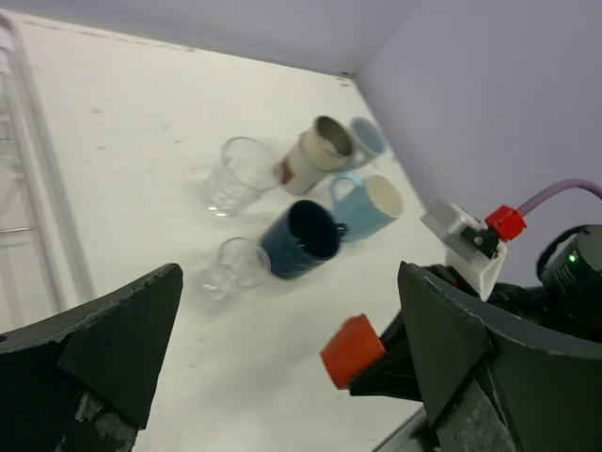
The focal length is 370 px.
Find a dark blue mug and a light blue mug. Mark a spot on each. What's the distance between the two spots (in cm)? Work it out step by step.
Dark blue mug: pixel (293, 244), depth ≈ 45.5 cm
Light blue mug: pixel (372, 204), depth ≈ 54.8 cm
Difference in the image plane ≈ 12.7 cm
Depth difference = 54.8 - 45.5 = 9.3 cm
Distance = √(difference in the image plane² + depth difference²) = √(12.7² + 9.3²) = 15.7 cm
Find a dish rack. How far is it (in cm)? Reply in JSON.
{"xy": [44, 273], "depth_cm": 36.1}
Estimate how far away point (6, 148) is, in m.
0.396
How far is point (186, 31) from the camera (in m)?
0.649
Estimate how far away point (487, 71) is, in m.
0.758
